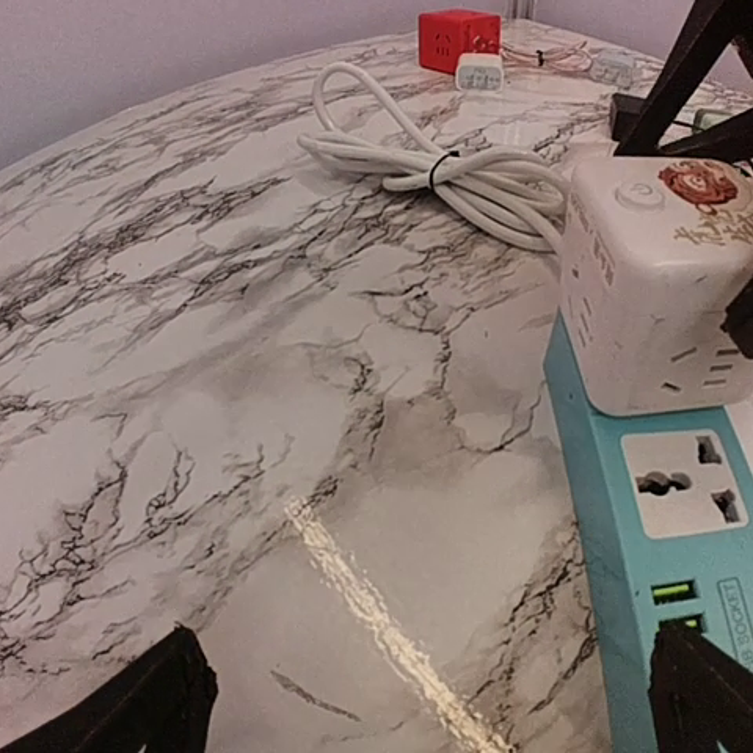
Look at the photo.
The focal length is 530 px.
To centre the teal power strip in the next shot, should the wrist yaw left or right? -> right
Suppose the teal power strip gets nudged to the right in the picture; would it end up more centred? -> no
